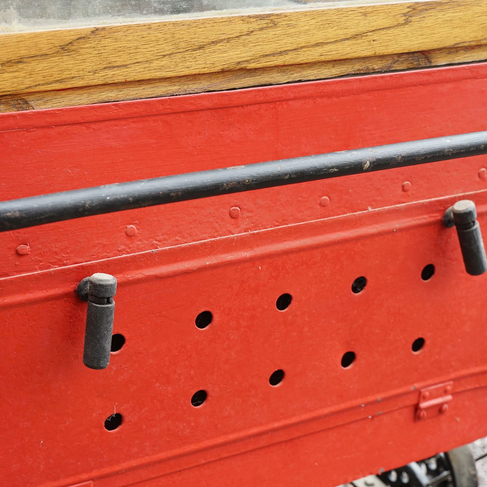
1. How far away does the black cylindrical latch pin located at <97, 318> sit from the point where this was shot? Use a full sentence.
The camera sees the black cylindrical latch pin located at <97, 318> at a depth of 115.2 cm.
